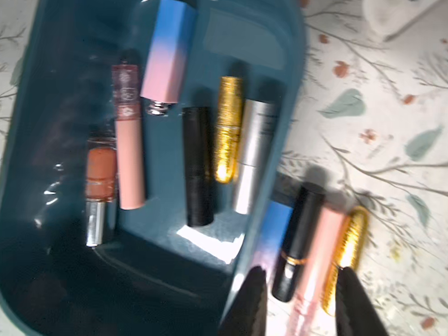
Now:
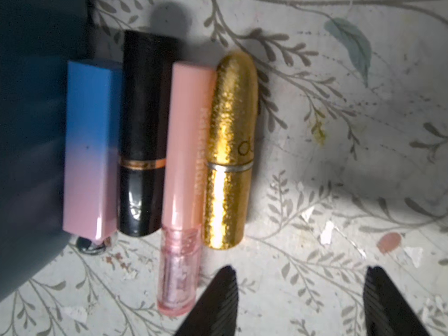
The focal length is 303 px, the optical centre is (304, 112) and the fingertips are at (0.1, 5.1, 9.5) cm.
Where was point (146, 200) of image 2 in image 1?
[292, 281]
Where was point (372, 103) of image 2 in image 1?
[427, 242]
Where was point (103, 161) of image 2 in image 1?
[275, 256]
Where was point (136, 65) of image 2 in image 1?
[303, 206]
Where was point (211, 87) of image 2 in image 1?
[342, 225]
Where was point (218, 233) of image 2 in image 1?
[332, 305]
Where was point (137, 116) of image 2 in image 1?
[298, 233]
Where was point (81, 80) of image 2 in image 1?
[274, 210]
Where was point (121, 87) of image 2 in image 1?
[291, 215]
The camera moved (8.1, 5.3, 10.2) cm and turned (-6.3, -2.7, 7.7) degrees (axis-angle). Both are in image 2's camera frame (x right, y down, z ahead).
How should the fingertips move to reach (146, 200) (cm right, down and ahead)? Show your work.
Same point in image 1: (292, 281)
Lens distortion: small
With the camera's turn undone = (292, 281) rotated by (6.3, 2.7, -7.7) degrees = (326, 239)
Parallax in x = 326 − 146 = 180 px
Pixels from centre = 326 − 304 = 22 px
Depth = (focal length × move right − pixels from centre × move ahead) / parallax = (303 × 8.1 − 22 × 10.2) / 180 = (2454.3 − 224.4) / 180 = 2229.9 / 180 = 12.4 cm
Right of the camera ≈ -6.5 cm
Down from the camera ≈ 3.4 cm
Offset = (right, down, depth) − fingertips = (-6.5, 3.4, 12.4) − (0.1, 5.1, 9.5) = (-6.6, -1.7, 2.9) cm
Is that point where the fingertips would close? no
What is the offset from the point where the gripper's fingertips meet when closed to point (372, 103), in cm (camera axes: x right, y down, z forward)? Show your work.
Same point in image 1: (427, 242)
Lens distortion: small, but non-square pixels can throw off triangulation
Depth ≈ 11.9 cm
Right of the camera = (x − centre x) × depth / focal length = (372 − 304) × 11.9 / 303 = 2.7 cm
Down from the camera = (y − centre y) × depth / focal length = (103 − 112) × 11.9 / 303 = -0.4 cm
Offset = (right, down, depth) − fingertips = (2.7, -0.4, 11.9) − (0.1, 5.1, 9.5) = (2.6, -5.5, 2.4) cm
Is that point where the fingertips would close? no
